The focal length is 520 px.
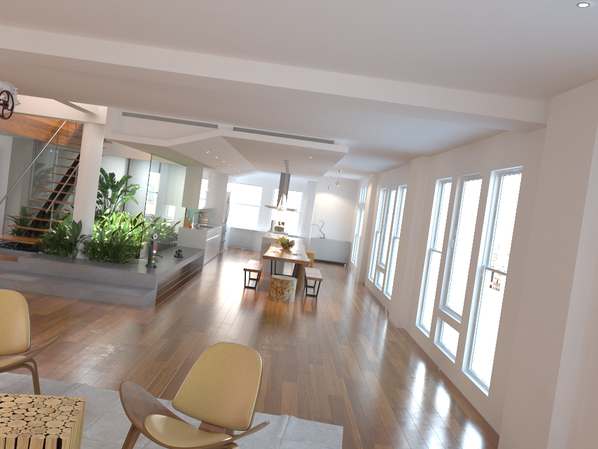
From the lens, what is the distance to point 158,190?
992 cm

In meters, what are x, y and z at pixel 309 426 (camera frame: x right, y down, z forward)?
(0.08, 1.59, 4.07)

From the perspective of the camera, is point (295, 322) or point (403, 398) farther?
point (295, 322)

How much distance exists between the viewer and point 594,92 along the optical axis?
3430mm

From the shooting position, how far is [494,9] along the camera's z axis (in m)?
2.54

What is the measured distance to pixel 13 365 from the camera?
3.51 meters

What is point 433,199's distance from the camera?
7506 mm

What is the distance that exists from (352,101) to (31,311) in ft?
15.3

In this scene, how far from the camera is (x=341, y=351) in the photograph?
6350mm

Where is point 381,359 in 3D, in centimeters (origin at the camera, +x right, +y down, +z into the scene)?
(99, 162, 625)

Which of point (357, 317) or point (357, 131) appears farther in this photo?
point (357, 317)

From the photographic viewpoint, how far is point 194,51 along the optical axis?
13.4 feet

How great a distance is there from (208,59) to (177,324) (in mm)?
3670

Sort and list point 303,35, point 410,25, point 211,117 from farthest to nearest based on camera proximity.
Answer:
point 211,117
point 303,35
point 410,25

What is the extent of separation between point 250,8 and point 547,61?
1.84 m

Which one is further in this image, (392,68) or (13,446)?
(392,68)

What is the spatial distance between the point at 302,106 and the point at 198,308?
371 cm

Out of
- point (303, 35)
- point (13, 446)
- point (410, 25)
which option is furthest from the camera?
point (303, 35)

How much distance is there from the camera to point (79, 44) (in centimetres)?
410

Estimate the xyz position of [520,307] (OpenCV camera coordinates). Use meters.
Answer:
(1.74, 0.65, 4.07)

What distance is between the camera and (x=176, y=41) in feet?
12.6

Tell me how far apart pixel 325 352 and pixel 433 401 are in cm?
155

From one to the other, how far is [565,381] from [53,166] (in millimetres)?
10274
